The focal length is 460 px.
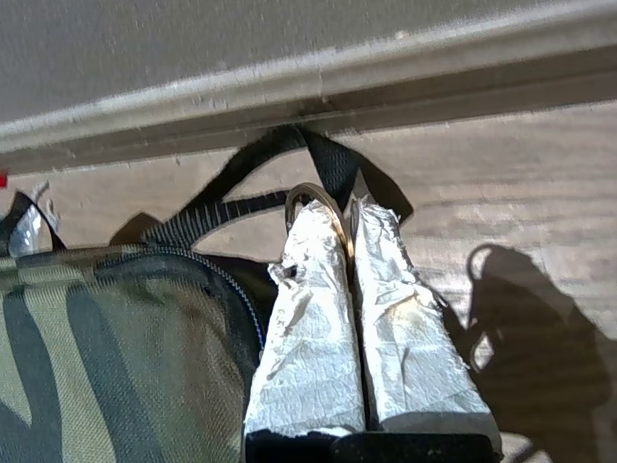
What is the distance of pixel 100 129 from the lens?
1.209 feet

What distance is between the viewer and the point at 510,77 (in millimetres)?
246

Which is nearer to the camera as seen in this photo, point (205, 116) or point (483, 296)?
point (483, 296)

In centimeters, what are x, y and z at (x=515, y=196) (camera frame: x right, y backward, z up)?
(11.2, -24.9, 1.9)

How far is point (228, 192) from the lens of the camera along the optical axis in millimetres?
338

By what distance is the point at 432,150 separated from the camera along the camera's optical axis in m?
0.275

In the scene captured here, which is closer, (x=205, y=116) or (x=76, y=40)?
(x=76, y=40)

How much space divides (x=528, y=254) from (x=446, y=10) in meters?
0.129

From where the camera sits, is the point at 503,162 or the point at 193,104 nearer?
the point at 503,162

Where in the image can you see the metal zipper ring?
(314, 195)

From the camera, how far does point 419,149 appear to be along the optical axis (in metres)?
0.279

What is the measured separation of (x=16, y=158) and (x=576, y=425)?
506mm

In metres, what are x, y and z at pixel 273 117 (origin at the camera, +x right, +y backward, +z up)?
(-0.024, -0.310, 0.076)

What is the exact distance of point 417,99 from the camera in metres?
0.274

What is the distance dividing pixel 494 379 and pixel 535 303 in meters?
0.047

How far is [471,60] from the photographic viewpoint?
23.6 cm

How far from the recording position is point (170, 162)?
1.223ft

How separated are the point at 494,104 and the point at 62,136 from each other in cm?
33.8
